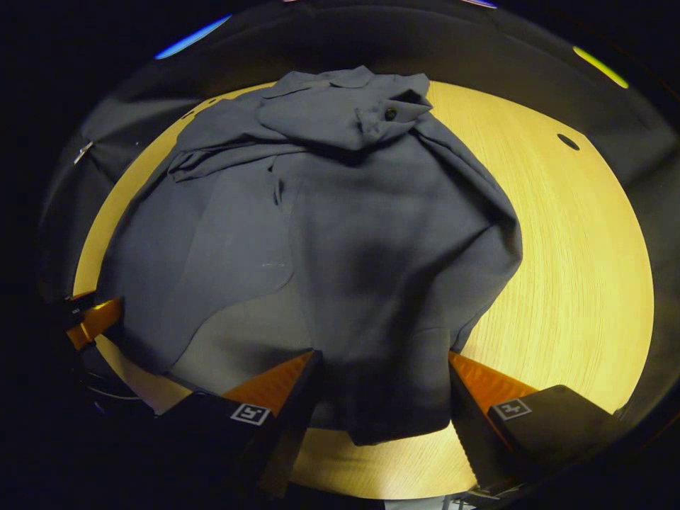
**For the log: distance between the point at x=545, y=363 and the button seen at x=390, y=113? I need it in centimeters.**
28.4 centimeters.

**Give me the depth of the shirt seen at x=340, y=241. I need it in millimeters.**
173 millimeters.

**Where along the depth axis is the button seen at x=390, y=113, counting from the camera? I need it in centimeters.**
16.4 centimeters.

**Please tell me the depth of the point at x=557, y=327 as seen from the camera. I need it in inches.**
4.6 inches.

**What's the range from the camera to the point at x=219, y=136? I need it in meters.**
0.218 meters.

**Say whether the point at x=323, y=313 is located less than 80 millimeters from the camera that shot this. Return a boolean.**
False

